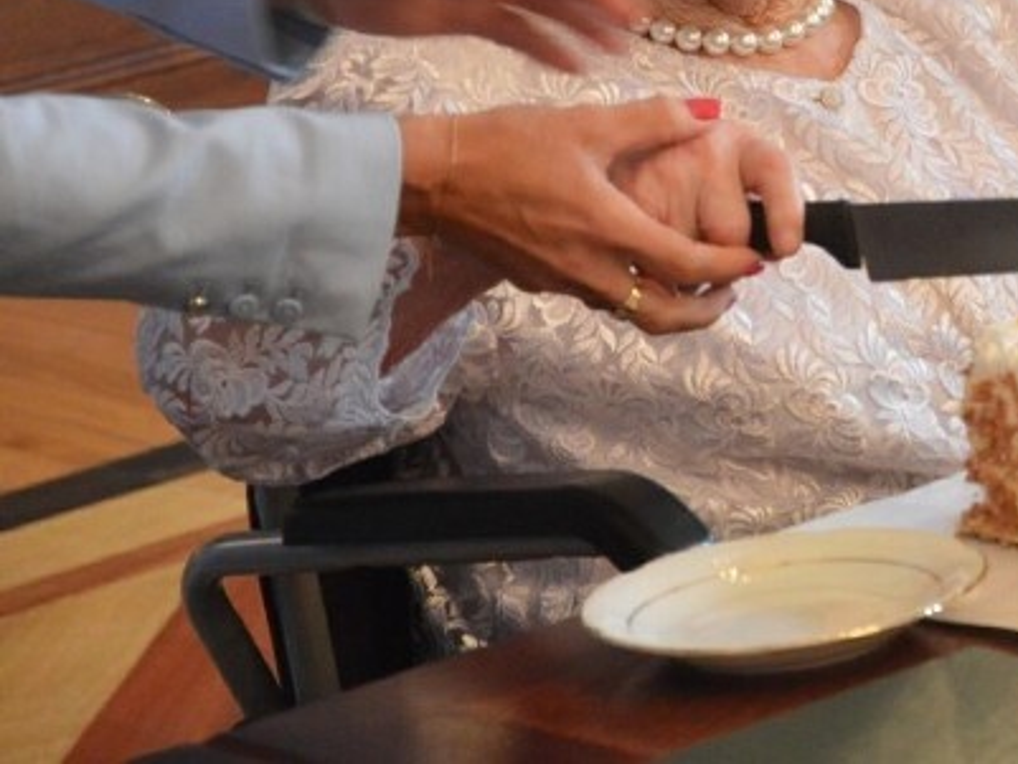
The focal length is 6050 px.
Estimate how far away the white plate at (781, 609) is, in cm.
222.4
